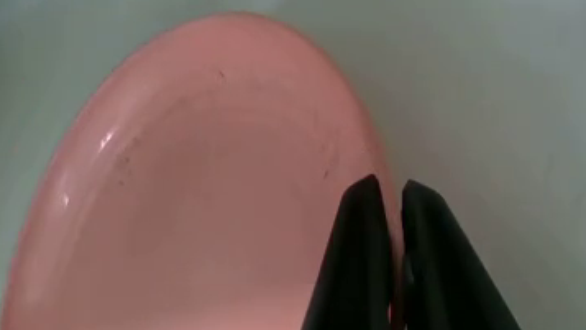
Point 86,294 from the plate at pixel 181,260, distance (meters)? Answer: It comes to 0.043 m.
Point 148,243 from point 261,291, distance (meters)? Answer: It comes to 0.050 m.
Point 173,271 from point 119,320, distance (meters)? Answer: It comes to 0.027 m.
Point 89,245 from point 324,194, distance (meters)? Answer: It comes to 0.099 m.
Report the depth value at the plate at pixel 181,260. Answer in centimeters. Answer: 17.8 cm from the camera.
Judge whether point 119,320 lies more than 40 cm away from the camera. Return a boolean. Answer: False
